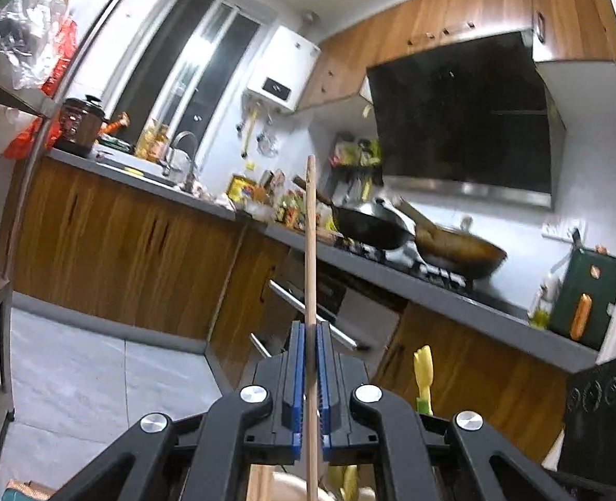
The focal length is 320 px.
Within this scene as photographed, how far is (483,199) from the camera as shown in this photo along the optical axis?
45.69 inches

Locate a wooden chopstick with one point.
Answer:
[311,247]

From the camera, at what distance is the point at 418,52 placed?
3.621 feet

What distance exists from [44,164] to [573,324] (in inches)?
76.99

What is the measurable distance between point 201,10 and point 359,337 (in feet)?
7.808

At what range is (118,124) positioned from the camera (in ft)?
5.449

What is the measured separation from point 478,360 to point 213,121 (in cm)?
209.5

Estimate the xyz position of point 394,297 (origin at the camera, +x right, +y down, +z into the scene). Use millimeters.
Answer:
(198, 107, 711)

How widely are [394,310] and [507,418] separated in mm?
355

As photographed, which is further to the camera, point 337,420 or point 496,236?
point 496,236

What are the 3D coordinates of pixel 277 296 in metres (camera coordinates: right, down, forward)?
(-0.108, 0.163, 1.137)

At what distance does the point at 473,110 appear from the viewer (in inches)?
39.83

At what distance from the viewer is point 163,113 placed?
6.048ft

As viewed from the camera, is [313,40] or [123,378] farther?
[313,40]

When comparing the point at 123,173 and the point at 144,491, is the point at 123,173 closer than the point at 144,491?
No

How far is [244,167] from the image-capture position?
204.9cm

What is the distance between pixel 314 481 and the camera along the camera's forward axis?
0.370 feet

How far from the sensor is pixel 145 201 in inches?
51.53
